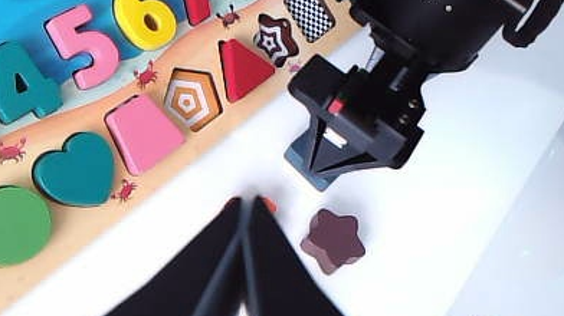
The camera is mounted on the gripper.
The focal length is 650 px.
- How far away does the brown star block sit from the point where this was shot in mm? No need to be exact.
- Close to 362 mm.
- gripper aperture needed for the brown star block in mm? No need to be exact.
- My estimate is 35 mm.
